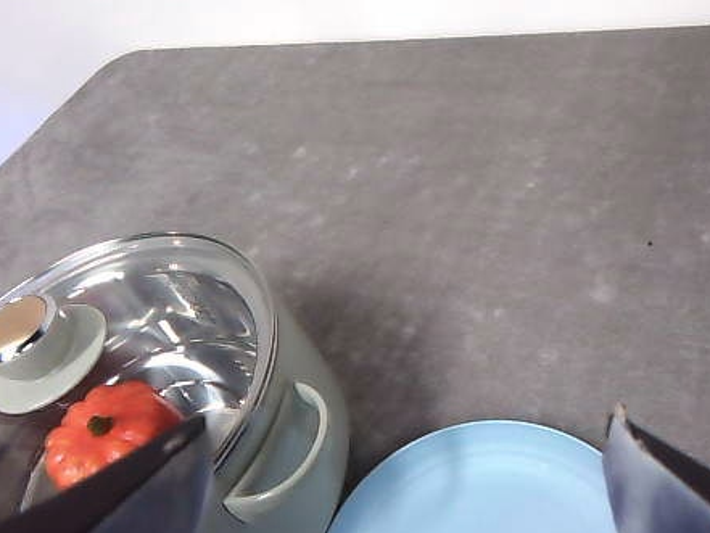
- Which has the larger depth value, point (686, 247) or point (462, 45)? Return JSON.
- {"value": "point (462, 45)"}
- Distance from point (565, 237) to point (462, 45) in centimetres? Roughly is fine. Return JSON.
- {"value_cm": 33}
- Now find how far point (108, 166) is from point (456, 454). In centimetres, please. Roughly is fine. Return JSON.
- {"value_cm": 59}
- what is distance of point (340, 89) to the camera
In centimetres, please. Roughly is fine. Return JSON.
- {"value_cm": 82}
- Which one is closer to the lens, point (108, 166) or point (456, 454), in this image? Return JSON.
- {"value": "point (456, 454)"}
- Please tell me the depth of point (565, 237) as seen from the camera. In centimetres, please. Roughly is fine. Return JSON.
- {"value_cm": 55}
